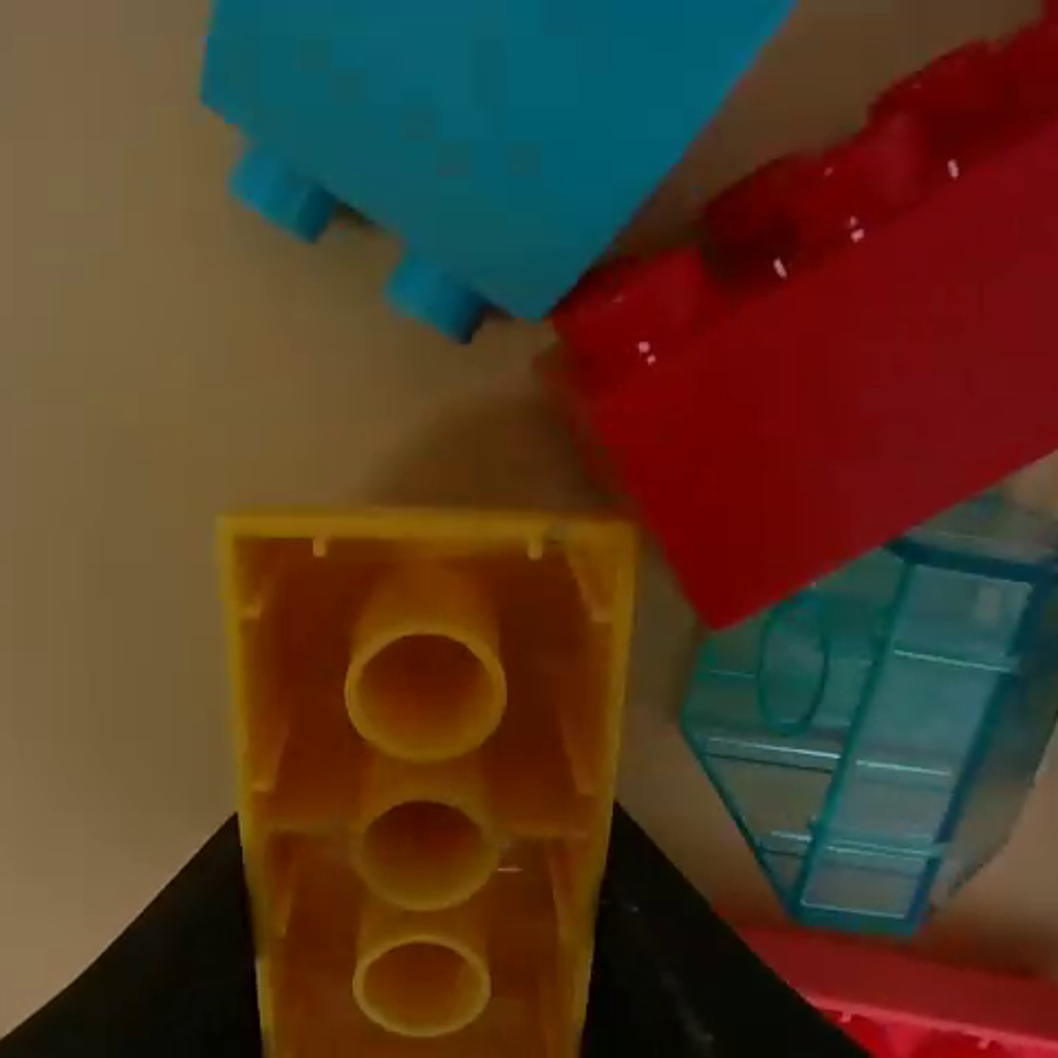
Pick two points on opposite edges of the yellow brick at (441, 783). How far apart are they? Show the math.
Real size ≈ 3.2 cm
Edge pixels: (236, 783), (611, 783)
Size in pixels = 611 - 236 = 375 px
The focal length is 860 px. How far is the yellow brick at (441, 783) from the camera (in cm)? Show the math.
Depth = focal length * real size / size in pixels = 860 * 3.2 / 375 = 7.3 cm
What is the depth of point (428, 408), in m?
0.091
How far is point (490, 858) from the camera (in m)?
0.072
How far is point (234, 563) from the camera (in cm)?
6.7
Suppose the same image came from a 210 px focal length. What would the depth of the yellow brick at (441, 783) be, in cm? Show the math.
Depth = focal length * real size / size in pixels = 210 * 3.2 / 375 = 1.8 cm
